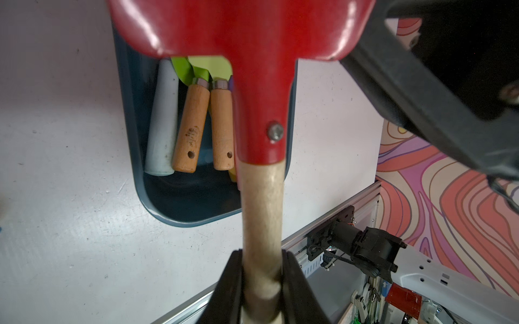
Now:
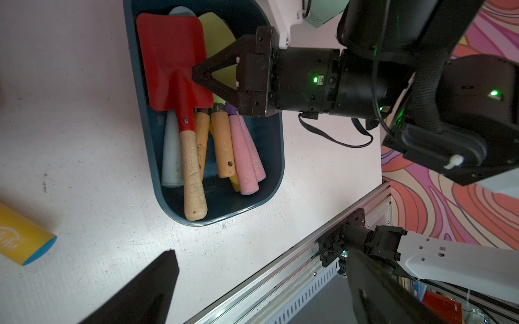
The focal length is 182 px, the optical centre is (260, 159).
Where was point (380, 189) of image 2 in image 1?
[371, 188]
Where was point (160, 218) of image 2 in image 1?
[142, 207]
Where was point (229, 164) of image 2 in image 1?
[229, 155]
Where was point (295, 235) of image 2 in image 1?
[286, 230]
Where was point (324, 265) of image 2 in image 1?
[310, 259]
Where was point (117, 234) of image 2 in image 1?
[87, 224]
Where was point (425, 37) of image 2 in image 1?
moved
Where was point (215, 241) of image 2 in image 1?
[203, 234]
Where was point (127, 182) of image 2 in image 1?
[101, 164]
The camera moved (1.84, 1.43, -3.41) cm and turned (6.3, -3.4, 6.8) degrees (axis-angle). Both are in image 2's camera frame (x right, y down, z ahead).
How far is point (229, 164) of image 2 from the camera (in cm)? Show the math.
In image 1: (229, 155)
Lens distortion: small
Without the rotation = (229, 155) rotated by (-6.3, 3.4, -6.8) degrees = (241, 178)
Shift in y = 178 − 164 = 14 px
Pixels from centre = 178 − 159 = 19 px
Depth = (focal length × move down − pixels from centre × move ahead) / shift = (182 × 1.43 − 19 × (-3.41)) / 14 = (260.26 − (-64.79)) / 14 = 325.05 / 14 = 23.2 cm
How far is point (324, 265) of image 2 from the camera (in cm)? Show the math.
In image 1: (310, 259)
Lens distortion: small, but non-square pixels can throw off triangulation
Depth ≈ 42.0 cm
